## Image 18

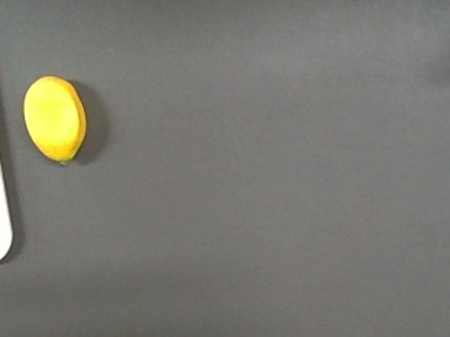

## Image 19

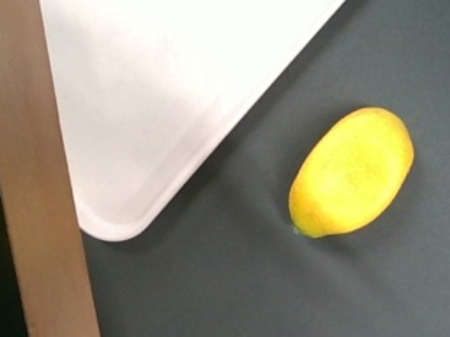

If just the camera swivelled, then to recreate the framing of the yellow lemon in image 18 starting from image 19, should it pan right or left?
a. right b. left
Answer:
a
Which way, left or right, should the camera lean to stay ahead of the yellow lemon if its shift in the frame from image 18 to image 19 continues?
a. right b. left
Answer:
a
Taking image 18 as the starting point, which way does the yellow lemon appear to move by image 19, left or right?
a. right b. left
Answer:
a
